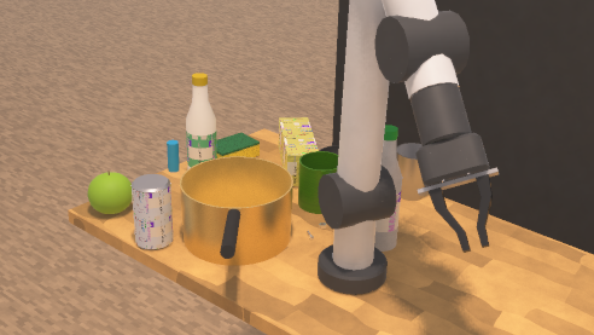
Seen from the camera, the can @ x=152, y=212 lies at a depth of 1.38 meters.
Relative to the camera, the pot @ x=236, y=191 sits at a depth of 1.53 meters.
The box @ x=295, y=143 is at a depth of 1.66 meters.
The depth of the surface at x=313, y=304 is 1.28 meters.
